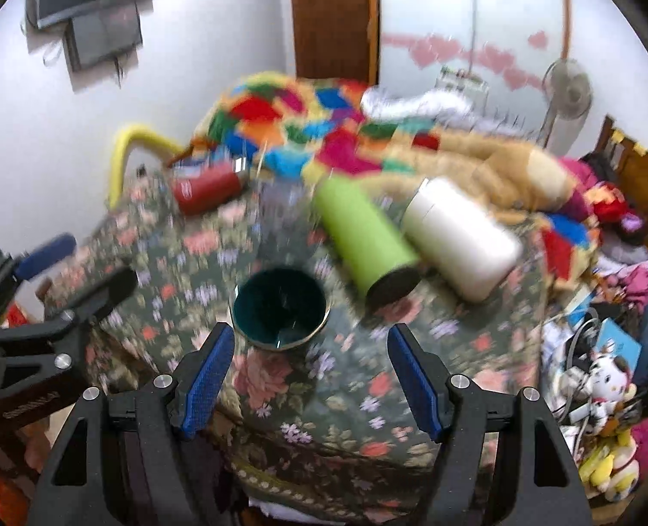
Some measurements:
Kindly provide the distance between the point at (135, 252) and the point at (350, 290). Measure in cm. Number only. 38.8
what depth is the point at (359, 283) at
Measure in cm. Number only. 26.0
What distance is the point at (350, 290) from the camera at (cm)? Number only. 29.4
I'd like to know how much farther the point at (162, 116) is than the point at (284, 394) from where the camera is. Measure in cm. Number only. 92.9
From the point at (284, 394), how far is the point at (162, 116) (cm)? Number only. 160.9
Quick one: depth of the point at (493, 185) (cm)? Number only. 53.1
